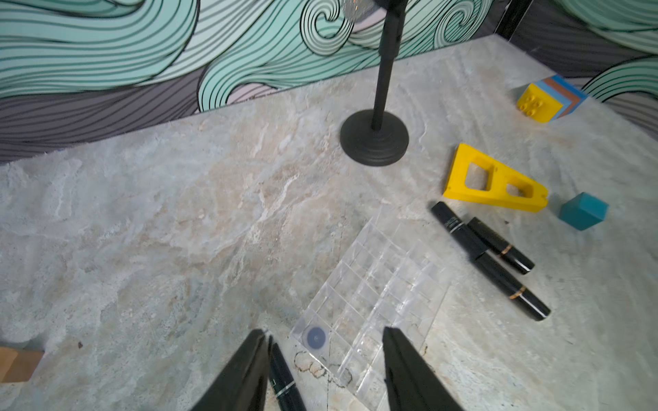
Judging by the wrist camera, the tool tip reaches alignment with the microphone stand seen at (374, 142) by moving up.
From the fingertips, the distance to the teal cube comes to 38.3 centimeters.
I need to move sideways to line up with the microphone stand, and the move is 7.7 centimeters to the right.
Projected onto the approach axis, the distance from the fingertips to the microphone stand comes to 30.1 centimeters.
